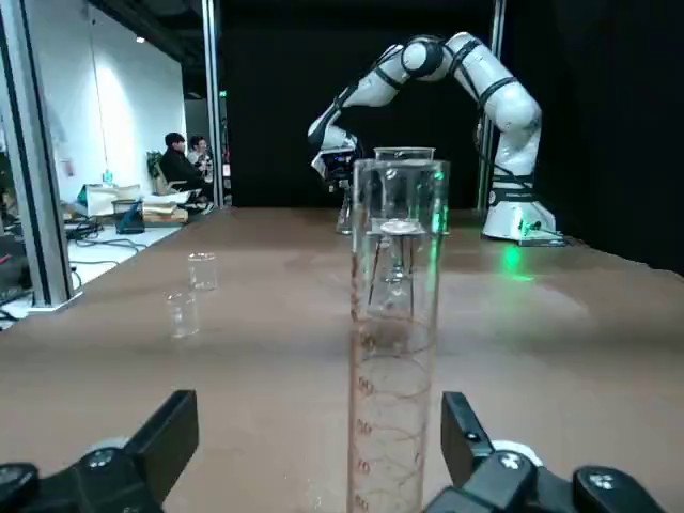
Exercise: find the lateral displacement from the fingertips to the cylinder located at <394, 342>. [inches] -> 1.0 inches to the right.
In the wrist camera's image, what's the vertical gap between the cylinder located at <394, 342> and the gripper's pointing direction, in inches? -> 1.0 inches up.
